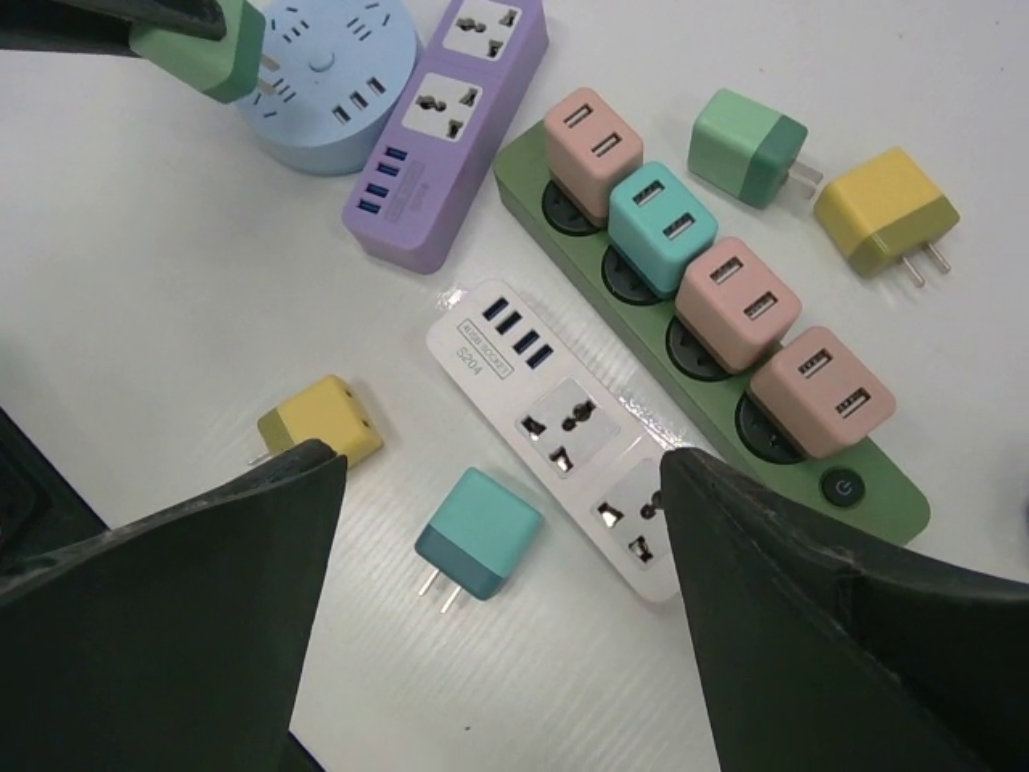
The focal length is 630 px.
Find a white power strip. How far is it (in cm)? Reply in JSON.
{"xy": [587, 449], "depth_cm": 26.9}
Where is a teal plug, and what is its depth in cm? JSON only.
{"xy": [479, 531], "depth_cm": 27.4}
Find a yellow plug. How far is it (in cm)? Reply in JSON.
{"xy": [885, 213], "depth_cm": 27.5}
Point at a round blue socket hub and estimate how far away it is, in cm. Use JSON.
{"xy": [338, 60], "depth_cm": 33.9}
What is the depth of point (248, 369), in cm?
33.9
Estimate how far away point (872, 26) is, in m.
0.32
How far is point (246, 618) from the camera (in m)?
0.10
